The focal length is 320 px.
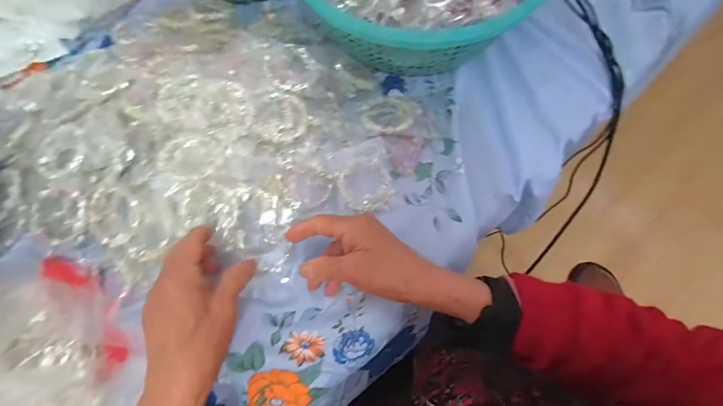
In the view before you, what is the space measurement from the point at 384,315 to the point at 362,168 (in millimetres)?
157

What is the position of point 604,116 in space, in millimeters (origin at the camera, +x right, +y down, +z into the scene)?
(295, -105, 391)

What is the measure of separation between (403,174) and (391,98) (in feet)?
0.33

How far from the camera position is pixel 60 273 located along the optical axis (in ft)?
1.05

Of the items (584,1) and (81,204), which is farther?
(584,1)

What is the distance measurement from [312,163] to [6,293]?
315 millimetres

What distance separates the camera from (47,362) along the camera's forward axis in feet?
0.94

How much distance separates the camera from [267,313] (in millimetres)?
323

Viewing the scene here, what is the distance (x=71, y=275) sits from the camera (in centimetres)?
32.8

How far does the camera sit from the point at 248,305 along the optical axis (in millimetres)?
323

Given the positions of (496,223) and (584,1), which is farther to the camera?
(584,1)

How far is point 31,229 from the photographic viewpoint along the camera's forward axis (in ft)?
1.12

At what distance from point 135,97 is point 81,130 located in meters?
0.07

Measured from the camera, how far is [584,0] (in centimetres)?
41.9

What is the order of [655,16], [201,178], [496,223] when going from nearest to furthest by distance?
[201,178] → [496,223] → [655,16]

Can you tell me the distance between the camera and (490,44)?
1.400ft

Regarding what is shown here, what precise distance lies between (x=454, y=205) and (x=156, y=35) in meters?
0.45

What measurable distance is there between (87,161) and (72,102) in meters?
0.09

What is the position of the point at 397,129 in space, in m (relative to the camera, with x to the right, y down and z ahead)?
(0.041, -0.085, 0.371)

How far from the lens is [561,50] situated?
1.340 feet

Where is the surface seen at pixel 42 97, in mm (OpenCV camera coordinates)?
(-377, -124, 383)

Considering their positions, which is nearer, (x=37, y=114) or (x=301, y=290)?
(x=301, y=290)

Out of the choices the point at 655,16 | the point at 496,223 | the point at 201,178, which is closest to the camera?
the point at 201,178
